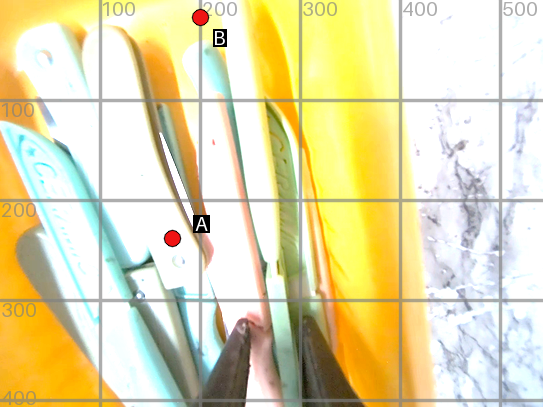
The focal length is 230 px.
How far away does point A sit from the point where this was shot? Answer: 0.094 m
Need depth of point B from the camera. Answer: 0.098 m
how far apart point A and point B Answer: 0.089 m
